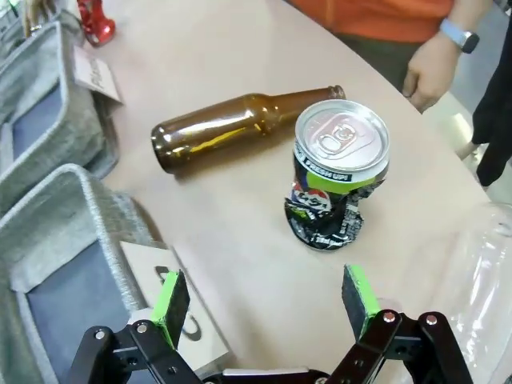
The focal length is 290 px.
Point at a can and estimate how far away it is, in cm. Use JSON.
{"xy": [342, 138], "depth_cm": 15.3}
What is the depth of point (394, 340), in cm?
8.6
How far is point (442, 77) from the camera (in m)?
0.338
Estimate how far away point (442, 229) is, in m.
0.242
